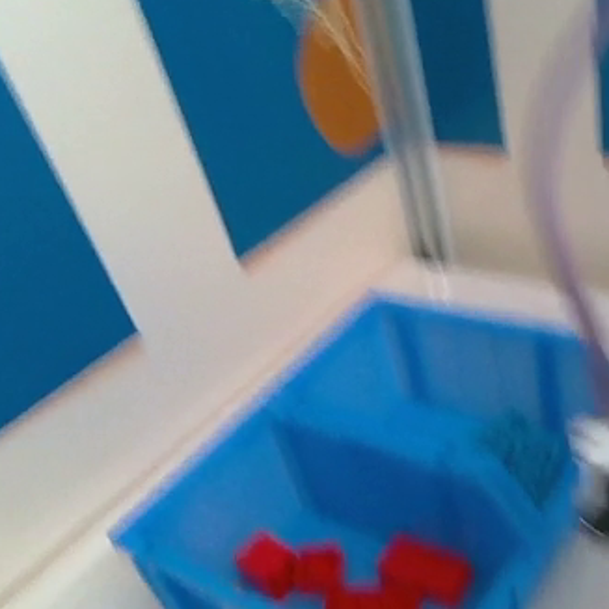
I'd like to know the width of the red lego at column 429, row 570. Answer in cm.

About 3.5 centimeters

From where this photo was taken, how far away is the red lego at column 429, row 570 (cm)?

About 51.8 centimeters

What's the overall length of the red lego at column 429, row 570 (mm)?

About 65 millimeters

